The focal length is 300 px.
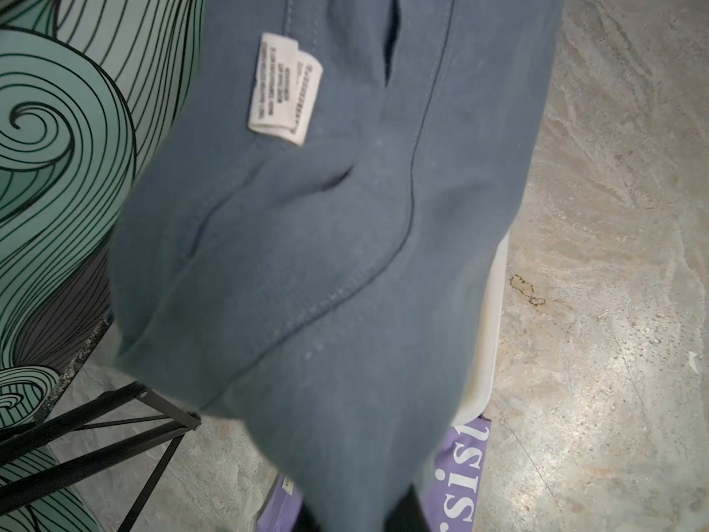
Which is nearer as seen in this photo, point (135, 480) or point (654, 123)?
point (654, 123)

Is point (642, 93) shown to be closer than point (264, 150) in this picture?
No

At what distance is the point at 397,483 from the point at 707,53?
56.3cm

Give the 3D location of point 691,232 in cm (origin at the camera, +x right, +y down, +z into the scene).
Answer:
(36.9, -3.4, 31.8)

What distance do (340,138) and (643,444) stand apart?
424 millimetres

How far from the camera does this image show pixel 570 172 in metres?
0.355

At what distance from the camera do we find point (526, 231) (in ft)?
1.171

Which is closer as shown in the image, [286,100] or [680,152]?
[286,100]

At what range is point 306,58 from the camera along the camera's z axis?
7.9 cm

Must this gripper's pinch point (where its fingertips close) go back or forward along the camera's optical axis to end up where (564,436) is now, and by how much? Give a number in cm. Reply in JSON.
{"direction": "forward", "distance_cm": 22.0}

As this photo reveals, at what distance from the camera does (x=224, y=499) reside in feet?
1.271

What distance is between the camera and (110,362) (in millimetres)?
461

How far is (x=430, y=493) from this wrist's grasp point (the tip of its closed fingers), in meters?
0.296

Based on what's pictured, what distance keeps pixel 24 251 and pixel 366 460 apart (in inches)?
19.49

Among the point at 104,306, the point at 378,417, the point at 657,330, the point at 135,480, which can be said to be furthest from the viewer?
the point at 104,306

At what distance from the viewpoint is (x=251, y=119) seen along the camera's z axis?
0.075 m

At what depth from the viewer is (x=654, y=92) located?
347 mm

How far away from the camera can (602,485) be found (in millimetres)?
301

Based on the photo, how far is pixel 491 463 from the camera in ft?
1.071

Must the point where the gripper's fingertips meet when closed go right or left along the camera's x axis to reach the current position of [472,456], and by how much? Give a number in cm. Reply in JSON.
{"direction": "right", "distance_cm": 12.6}

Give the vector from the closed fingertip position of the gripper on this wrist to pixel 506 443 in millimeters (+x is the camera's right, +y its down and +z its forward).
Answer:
(167, 134, 232)

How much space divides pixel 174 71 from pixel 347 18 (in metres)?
0.412

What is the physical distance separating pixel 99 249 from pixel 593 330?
64.0 centimetres

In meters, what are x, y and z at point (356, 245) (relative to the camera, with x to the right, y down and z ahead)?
(0.001, -0.005, 0.078)

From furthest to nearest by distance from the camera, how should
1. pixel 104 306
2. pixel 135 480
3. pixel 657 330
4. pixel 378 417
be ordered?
pixel 104 306 > pixel 135 480 > pixel 657 330 > pixel 378 417

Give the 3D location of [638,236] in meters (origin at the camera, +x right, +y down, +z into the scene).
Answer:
(0.320, -0.031, 0.328)

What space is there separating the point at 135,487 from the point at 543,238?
2.052 ft
